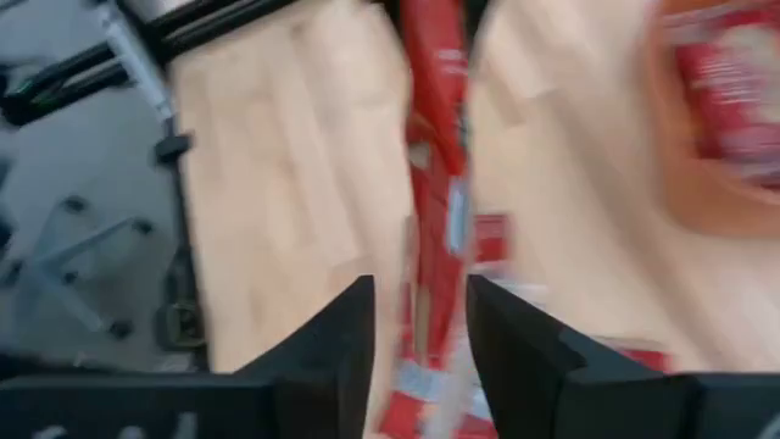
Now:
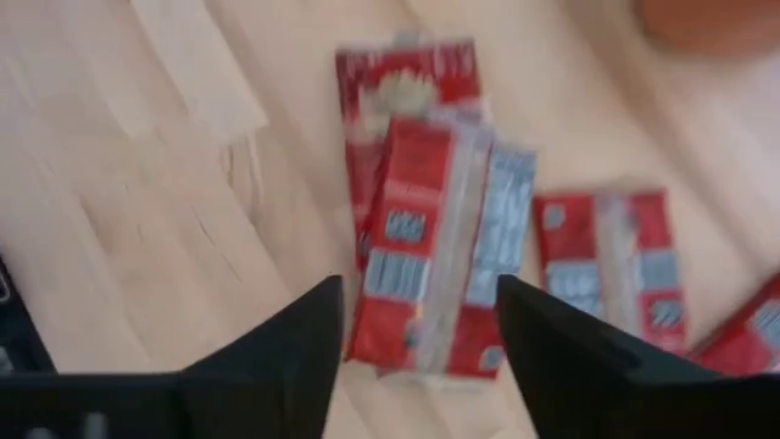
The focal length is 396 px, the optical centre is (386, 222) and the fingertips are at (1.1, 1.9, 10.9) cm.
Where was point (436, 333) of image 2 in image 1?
[439, 427]
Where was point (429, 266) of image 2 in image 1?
[440, 377]
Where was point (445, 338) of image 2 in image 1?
[444, 434]
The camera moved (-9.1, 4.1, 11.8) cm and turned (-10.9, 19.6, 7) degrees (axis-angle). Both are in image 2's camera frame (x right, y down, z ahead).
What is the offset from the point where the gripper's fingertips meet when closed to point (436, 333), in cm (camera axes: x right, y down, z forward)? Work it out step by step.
Match in image 1: (439, 427)
Lens distortion: small
Corrected for the turn = (439, 427) rotated by (10.9, -19.6, -7) degrees = (322, 340)
Parallax in x = 322 - 436 = -114 px
Pixels from centre = 322 - 386 = -64 px
Depth = (focal length * move right - pixels from centre * move ahead) / parallax = (396 * (-9.1) - (-64) * 11.8) / (-114) = (-3603.6 - (-755.2)) / (-114) = -2848.4 / (-114) = 25.0 cm
Right of the camera = (x - centre x) * depth / focal length = (436 - 386) * 25.0 / 396 = 3.2 cm
Down from the camera = (y - centre y) * depth / focal length = (333 - 222) * 25.0 / 396 = 7.0 cm
From the fingertips = (right, down, depth) - fingertips = (3.2, 7.0, 25.0) - (1.1, 1.9, 10.9) = (2.1, 5.1, 14.1) cm
Would closing now pinch that exact spot? no
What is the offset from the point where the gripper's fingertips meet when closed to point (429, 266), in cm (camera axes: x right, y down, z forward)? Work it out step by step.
Match in image 1: (440, 377)
Lens distortion: small
Corrected for the turn = (440, 377) rotated by (10.9, -19.6, -7) degrees = (317, 296)
Parallax in x = 317 - 429 = -112 px
Pixels from centre = 317 - 386 = -69 px
Depth = (focal length * move right - pixels from centre * move ahead) / parallax = (396 * (-9.1) - (-69) * 11.8) / (-112) = (-3603.6 - (-814.2)) / (-112) = -2789.4 / (-112) = 24.9 cm
Right of the camera = (x - centre x) * depth / focal length = (429 - 386) * 24.9 / 396 = 2.7 cm
Down from the camera = (y - centre y) * depth / focal length = (266 - 222) * 24.9 / 396 = 2.8 cm
From the fingertips = (right, down, depth) - fingertips = (2.7, 2.8, 24.9) - (1.1, 1.9, 10.9) = (1.6, 0.9, 14.0) cm
Would closing now pinch that exact spot? no
